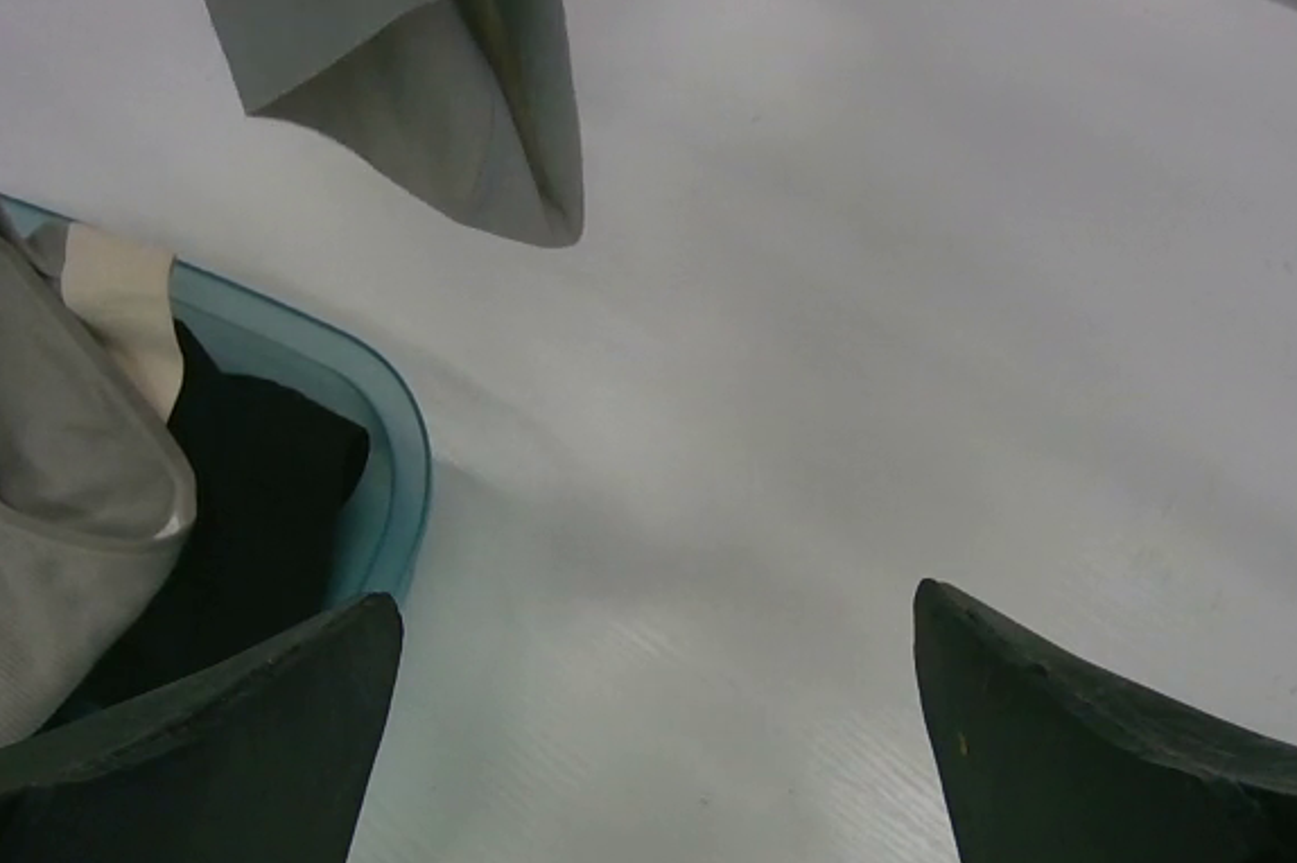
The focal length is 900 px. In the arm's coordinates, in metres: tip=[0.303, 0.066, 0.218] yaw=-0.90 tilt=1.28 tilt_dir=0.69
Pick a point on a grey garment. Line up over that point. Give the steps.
Grey garment: at (421, 57)
Spot straight below the gripper: (713, 758)
Gap right in the image ~ -0.045 m
Gap up in the image ~ 0.109 m
Image right, in the arm's axes = (cos(yaw), sin(yaw)) = (cos(-0.90), sin(-0.90)) = (0.622, -0.783)
Image up, in the arm's axes = (-sin(yaw), cos(yaw)) = (0.783, 0.622)
Move = gap right * image right + gap up * image up = -0.045 * (0.622, -0.783) + 0.109 * (0.783, 0.622) = (0.057, 0.103) m
Goal = tip + move = (0.303, 0.066) + (0.057, 0.103) = (0.360, 0.169) m
Distance to move = sqrt(0.057**2 + 0.103**2) = 0.118 m
Lined up already (within 0.02 m)? 0.118 >= 0.02, so no
